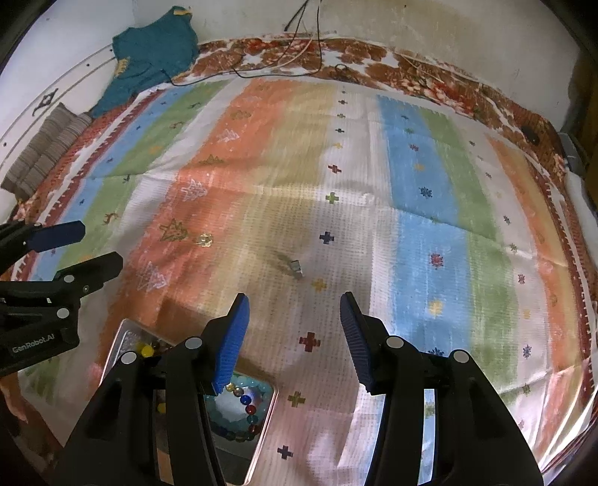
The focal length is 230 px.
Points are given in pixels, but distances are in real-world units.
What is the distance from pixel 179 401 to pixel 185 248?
9.08 inches

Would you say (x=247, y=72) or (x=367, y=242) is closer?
(x=367, y=242)

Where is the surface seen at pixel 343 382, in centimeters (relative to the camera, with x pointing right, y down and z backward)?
(4.1, 12.6, -17.9)

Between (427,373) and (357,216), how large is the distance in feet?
0.738

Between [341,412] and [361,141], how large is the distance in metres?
0.381

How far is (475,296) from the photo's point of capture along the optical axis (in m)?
0.223

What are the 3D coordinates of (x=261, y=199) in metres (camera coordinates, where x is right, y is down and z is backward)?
(-0.047, -0.057, -0.288)

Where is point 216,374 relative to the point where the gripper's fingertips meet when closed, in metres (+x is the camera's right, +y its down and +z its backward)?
(-0.029, 0.008, 0.063)

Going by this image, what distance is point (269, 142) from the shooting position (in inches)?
13.65

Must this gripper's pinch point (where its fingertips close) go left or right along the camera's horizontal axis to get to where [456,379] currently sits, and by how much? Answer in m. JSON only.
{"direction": "right", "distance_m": 0.051}

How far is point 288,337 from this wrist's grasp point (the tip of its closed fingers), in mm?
97

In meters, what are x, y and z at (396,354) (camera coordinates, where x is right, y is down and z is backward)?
(0.035, 0.039, -0.070)

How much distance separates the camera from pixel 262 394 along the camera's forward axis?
16.7cm

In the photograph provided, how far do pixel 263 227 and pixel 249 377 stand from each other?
0.166 meters

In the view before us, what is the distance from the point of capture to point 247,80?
18.83 inches

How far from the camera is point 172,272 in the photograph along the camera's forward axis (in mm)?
236

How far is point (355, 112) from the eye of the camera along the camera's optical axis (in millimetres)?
405

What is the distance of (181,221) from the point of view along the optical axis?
27.1 centimetres

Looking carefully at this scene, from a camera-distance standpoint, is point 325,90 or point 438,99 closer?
point 325,90

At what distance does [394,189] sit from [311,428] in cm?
30.5

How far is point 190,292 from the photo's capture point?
227 mm

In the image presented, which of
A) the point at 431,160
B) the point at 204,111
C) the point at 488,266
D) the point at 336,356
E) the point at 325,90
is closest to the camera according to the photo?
the point at 336,356

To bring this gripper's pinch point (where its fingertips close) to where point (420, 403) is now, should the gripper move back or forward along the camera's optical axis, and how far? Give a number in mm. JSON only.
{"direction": "back", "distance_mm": 82}

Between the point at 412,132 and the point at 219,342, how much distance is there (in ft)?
1.576

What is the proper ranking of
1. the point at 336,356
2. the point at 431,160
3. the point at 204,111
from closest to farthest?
the point at 336,356 → the point at 431,160 → the point at 204,111

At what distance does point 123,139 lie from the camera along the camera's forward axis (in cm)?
38.1

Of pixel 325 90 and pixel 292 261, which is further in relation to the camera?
pixel 325 90
